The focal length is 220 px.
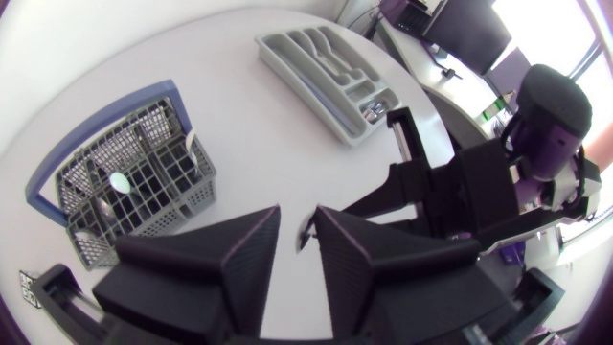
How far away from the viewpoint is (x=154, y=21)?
1.432 feet

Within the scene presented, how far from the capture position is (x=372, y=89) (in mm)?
552

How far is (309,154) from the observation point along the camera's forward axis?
0.432m

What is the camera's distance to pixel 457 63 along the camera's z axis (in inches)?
47.06

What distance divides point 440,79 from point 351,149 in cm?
83.2

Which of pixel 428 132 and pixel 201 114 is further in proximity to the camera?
pixel 428 132

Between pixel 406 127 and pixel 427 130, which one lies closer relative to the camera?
pixel 406 127

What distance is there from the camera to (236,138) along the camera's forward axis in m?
0.399

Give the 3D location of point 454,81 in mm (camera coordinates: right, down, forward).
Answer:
(914, -433, 970)

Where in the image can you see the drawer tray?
(326, 72)

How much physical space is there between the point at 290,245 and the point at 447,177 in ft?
0.932

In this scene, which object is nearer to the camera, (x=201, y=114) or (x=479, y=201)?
(x=479, y=201)

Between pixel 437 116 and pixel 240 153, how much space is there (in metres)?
0.707

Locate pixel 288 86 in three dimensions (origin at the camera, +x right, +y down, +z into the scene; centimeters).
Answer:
(-2.1, -16.7, 50.3)

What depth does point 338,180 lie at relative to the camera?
1.395ft

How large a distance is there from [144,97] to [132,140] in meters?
0.117

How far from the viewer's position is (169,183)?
0.218 metres

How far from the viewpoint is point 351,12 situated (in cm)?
73.7
